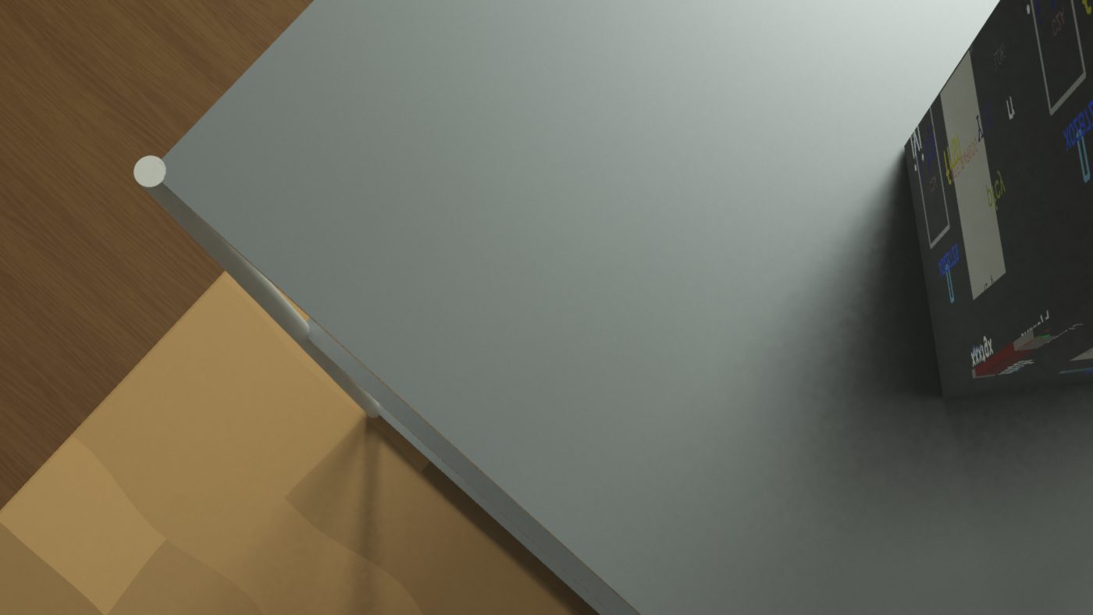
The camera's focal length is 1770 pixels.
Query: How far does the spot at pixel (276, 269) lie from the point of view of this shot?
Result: About 17.7 inches.
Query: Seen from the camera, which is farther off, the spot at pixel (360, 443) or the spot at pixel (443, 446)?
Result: The spot at pixel (360, 443).
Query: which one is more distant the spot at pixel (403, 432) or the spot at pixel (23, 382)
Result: The spot at pixel (23, 382) sits farther back.
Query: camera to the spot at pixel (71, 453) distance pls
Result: Roughly 37.1 inches from the viewpoint.
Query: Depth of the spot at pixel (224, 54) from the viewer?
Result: That's 72.7 inches.
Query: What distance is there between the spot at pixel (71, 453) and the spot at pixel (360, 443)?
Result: ~6.1 inches
